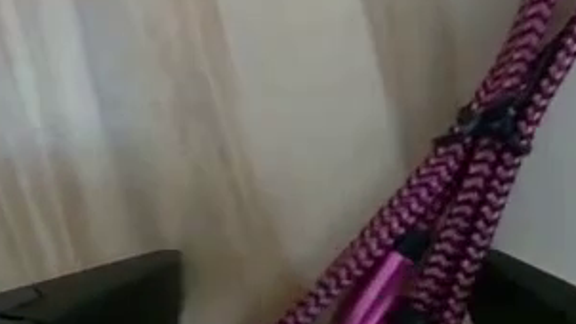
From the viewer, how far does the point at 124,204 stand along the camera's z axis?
4.47 inches

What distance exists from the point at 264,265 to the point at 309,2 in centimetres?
4.9

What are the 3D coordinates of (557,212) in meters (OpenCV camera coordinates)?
(0.051, 0.010, 0.119)

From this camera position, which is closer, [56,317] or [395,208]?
[56,317]

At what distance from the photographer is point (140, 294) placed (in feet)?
0.281

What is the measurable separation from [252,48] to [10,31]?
4.3 centimetres

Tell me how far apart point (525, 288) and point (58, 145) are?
8.2cm

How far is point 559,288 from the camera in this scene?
88 millimetres

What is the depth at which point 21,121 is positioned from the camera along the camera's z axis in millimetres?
110

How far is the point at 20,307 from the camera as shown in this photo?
0.073 m

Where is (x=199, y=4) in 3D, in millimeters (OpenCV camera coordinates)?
(-16, -28, 110)

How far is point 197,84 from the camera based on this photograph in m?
0.111

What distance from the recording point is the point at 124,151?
0.368 ft

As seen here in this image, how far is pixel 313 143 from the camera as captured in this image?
0.114m

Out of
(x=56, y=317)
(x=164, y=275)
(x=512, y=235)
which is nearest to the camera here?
(x=56, y=317)

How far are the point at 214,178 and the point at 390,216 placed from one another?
0.033m

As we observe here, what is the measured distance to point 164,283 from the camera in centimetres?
9.8

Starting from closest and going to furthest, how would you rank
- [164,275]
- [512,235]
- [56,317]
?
[56,317] → [164,275] → [512,235]

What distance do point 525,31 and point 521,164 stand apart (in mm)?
25

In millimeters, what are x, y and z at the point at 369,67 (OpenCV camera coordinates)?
(15, -17, 113)

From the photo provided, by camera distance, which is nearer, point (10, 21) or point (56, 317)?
point (56, 317)

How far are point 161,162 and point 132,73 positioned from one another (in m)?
0.017
